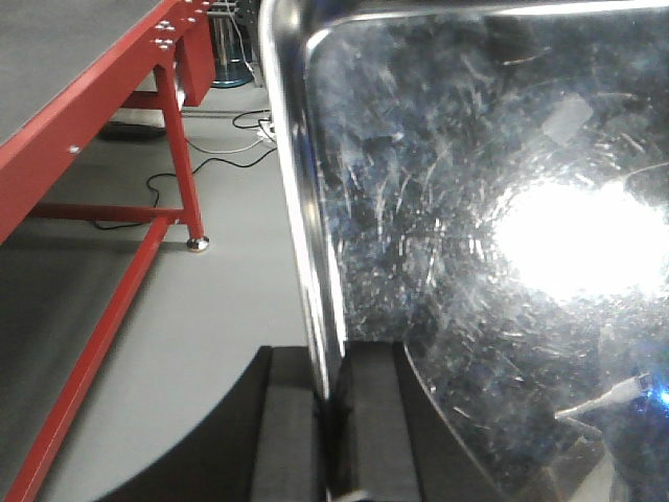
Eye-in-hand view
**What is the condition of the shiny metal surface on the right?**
Scratched and scuffed.

**How far is the silver tray @ [470, 209] from where the picture was taken? In millimeters, please. Answer in a sentence.**
The distance from the camera to the silver tray @ [470, 209] is 162 mm.

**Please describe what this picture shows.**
A scratched, shiny metal tray reflecting a bright light is seen close up above dark gripper fingers, with a red metal frame, a grey floor and some cables in the background.

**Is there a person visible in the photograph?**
No, there is not.

